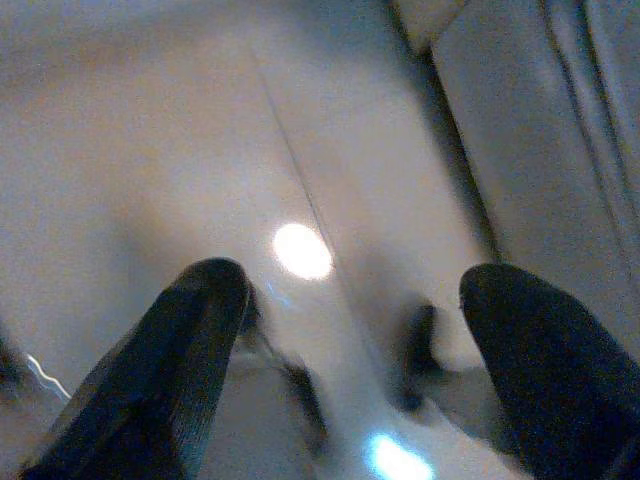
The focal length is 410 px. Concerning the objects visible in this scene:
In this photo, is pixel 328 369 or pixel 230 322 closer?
pixel 230 322

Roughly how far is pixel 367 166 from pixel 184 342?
62.2cm

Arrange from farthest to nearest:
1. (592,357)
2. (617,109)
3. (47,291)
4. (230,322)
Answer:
(47,291) > (617,109) > (230,322) > (592,357)

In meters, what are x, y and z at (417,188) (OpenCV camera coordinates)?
(0.158, -0.086, 0.685)

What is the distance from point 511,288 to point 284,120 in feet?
1.973

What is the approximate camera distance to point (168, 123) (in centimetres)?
61.3

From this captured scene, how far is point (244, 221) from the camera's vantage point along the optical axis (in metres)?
0.634

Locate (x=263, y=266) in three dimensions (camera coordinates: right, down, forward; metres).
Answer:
(-0.092, 0.042, 0.634)

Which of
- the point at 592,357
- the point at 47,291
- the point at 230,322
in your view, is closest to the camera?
the point at 592,357

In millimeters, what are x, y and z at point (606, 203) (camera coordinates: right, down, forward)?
(337, -43, 484)

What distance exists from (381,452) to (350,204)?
1.327 ft

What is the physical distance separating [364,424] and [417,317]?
7.55 inches

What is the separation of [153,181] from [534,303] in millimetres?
618

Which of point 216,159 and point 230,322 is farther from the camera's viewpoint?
point 216,159

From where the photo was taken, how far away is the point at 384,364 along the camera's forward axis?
66.1cm

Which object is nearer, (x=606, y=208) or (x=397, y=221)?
(x=606, y=208)

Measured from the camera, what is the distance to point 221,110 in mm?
626

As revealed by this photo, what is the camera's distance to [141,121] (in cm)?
60.6

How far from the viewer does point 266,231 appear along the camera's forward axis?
639mm

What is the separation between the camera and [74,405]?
2.42 inches

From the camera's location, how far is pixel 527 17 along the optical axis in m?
0.452

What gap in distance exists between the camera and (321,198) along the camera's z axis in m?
0.656

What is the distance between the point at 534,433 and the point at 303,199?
23.19 inches
